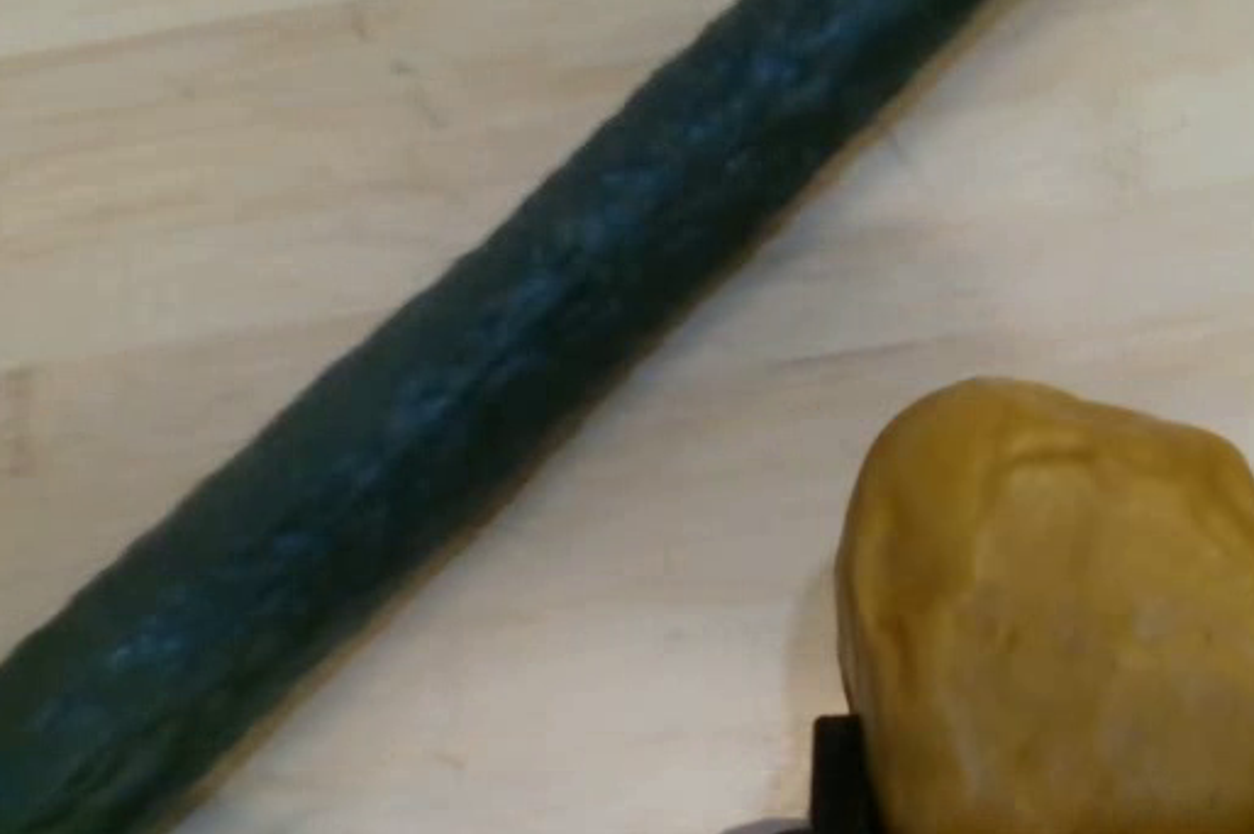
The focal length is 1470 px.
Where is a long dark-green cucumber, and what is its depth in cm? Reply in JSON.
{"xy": [440, 440], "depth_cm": 26.4}
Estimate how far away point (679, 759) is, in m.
0.280
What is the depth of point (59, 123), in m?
0.320
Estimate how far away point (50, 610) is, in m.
0.294
